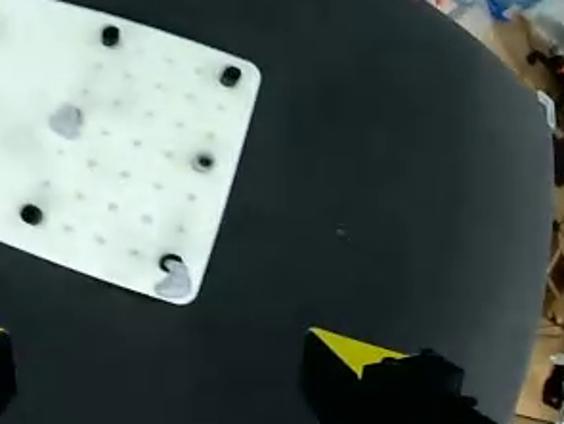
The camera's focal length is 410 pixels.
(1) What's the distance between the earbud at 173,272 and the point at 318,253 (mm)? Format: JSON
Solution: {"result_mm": 99}
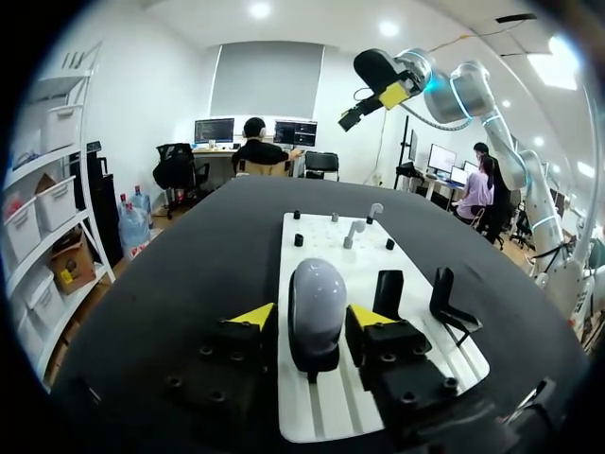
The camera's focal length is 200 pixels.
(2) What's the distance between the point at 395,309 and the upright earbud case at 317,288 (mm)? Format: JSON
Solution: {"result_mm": 78}
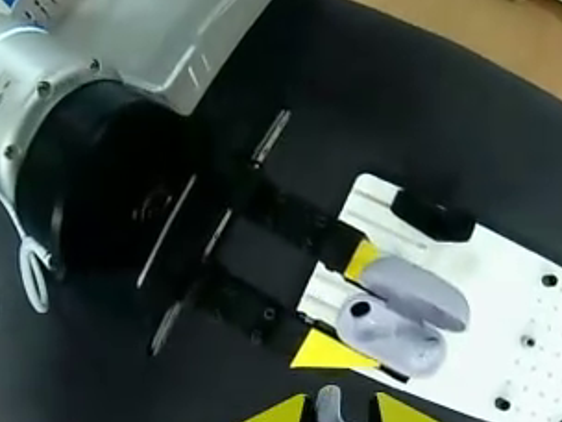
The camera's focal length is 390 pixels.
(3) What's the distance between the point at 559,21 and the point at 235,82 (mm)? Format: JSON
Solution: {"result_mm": 1594}
